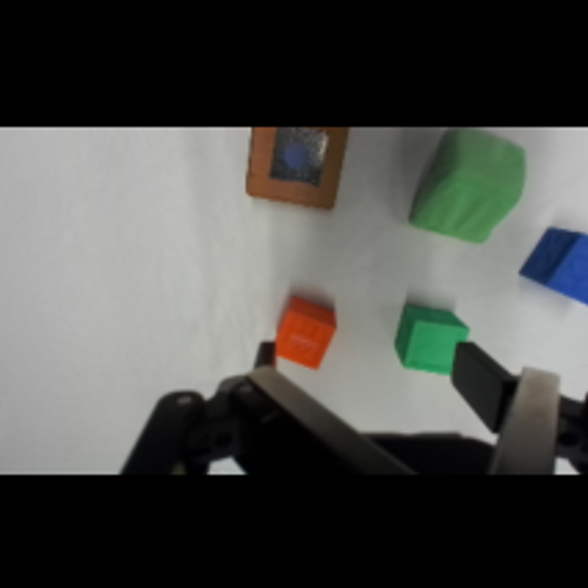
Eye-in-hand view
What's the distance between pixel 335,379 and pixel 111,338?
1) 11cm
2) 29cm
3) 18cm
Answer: 2
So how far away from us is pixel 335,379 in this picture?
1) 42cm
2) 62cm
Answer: 1
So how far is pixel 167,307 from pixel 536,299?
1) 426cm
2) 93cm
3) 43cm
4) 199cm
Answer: 3
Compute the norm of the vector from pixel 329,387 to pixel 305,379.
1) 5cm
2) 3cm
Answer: 2
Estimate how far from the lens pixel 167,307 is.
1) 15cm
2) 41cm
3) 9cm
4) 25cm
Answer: 2
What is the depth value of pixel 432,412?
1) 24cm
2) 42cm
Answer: 2
